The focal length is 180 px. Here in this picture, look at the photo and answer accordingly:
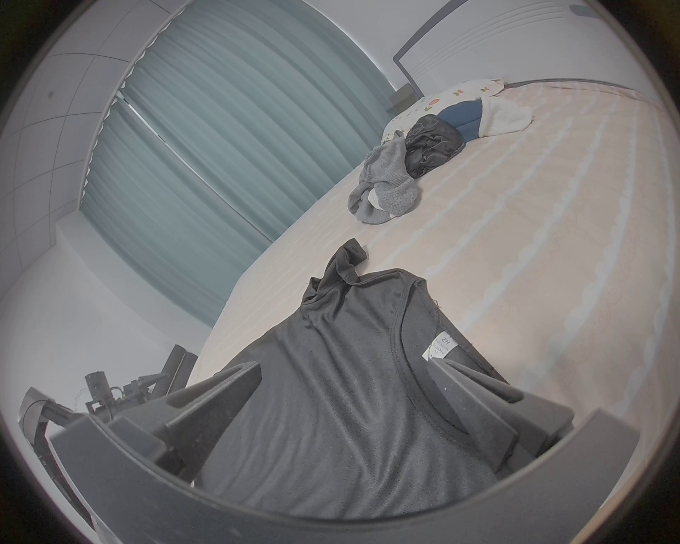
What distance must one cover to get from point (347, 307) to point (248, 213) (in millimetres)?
1579

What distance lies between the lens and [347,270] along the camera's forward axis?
0.962 feet

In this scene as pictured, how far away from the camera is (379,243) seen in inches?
13.00

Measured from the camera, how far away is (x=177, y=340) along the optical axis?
1721 mm

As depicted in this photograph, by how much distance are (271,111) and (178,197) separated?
1.13m

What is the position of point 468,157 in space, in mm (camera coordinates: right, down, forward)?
(280, -249, 305)

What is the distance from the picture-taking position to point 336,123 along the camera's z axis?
46.85 inches

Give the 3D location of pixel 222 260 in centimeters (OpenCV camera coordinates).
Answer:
(-120.4, -12.7, 168.8)

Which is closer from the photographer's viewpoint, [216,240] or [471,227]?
[471,227]

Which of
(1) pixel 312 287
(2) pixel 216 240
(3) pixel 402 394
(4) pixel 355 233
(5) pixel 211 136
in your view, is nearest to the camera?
(3) pixel 402 394

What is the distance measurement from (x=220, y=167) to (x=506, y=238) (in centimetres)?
180.7

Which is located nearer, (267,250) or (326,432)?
(326,432)

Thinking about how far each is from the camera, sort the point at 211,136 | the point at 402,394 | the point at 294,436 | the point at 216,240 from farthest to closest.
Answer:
the point at 216,240 > the point at 211,136 > the point at 294,436 > the point at 402,394

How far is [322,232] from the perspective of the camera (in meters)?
0.61

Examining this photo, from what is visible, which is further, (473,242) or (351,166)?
(351,166)

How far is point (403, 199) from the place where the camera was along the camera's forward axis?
321mm

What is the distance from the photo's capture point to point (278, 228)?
5.257 feet

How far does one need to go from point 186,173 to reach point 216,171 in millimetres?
309

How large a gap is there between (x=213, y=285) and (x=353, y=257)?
2123 mm

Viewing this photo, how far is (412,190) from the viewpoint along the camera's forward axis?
1.047 ft

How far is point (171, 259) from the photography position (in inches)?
62.68

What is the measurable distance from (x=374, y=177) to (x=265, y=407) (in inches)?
19.40

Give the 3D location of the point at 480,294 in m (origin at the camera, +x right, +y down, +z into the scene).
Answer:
(0.138, 0.022, 0.152)
